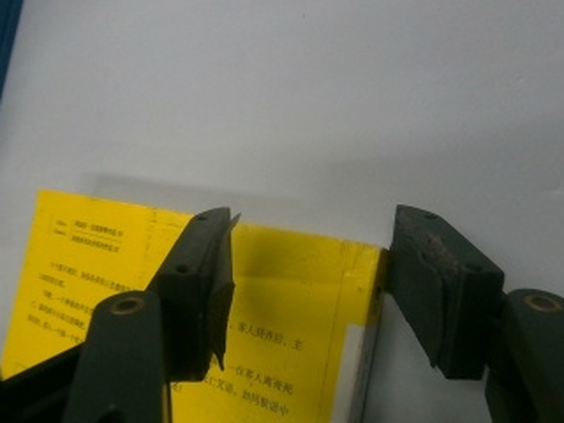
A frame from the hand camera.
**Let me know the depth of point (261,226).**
~5 inches.

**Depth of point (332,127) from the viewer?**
~5 inches.

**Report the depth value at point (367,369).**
~4 inches.

